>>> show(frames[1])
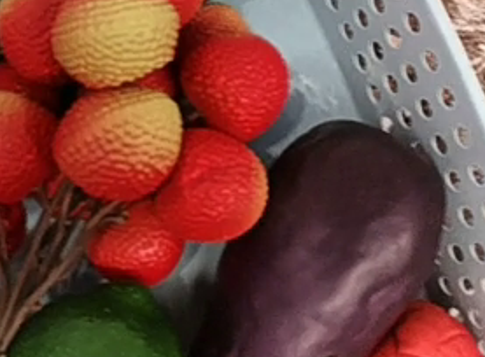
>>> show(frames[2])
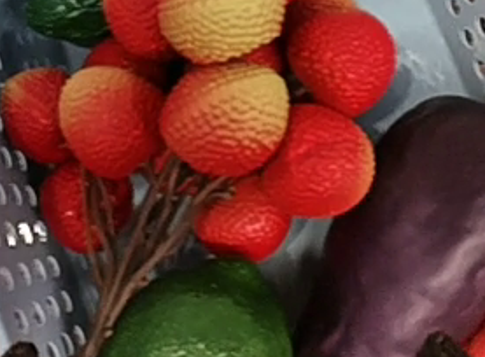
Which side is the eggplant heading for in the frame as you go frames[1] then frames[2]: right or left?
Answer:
Right
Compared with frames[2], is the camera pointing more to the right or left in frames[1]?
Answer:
Right
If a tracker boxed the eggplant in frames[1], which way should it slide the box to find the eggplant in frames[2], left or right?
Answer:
Right
